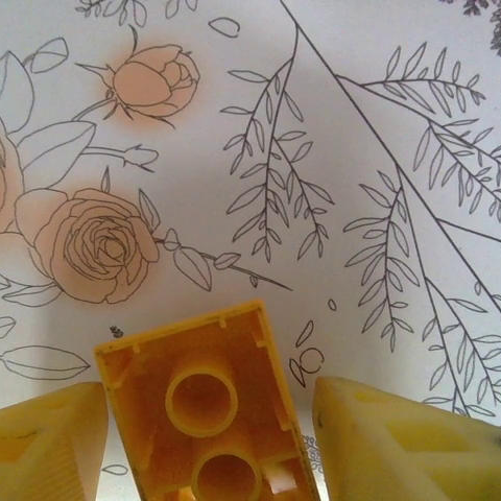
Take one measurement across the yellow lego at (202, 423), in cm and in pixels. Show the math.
Physical size ≈ 3.4 cm
Opposite edges: (125, 445), (290, 398)
Size in the image = √((290 - 125)² + (445 - 398)²) = 172 px
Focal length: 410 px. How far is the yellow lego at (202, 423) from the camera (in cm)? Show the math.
Depth = focal length · physical size / size in the image = 410 · 3.4 / 172 = 8.1 cm
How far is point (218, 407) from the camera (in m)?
0.082
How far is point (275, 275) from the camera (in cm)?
9.5
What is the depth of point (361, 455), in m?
0.065
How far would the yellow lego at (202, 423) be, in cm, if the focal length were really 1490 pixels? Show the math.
Depth = focal length · physical size / size in the image = 1490 · 3.4 / 172 = 29.5 cm
